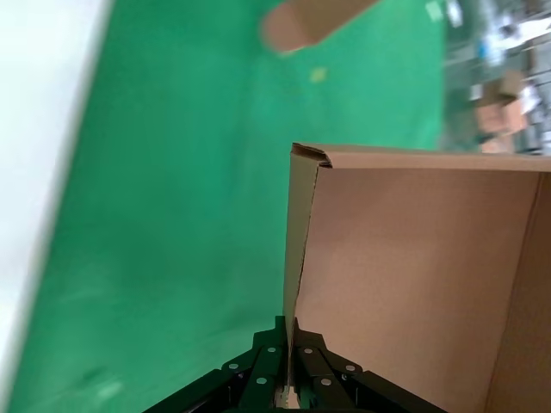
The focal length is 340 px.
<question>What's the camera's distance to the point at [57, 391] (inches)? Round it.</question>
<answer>7 inches</answer>
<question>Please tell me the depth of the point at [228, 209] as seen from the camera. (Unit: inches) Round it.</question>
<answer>11 inches</answer>
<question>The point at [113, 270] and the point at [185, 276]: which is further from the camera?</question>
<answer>the point at [185, 276]</answer>
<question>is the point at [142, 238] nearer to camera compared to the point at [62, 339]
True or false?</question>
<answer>false</answer>
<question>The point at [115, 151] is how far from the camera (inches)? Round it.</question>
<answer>8 inches</answer>
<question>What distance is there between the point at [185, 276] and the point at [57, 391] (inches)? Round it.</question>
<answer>4 inches</answer>
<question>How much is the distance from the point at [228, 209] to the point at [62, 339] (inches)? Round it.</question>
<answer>5 inches</answer>
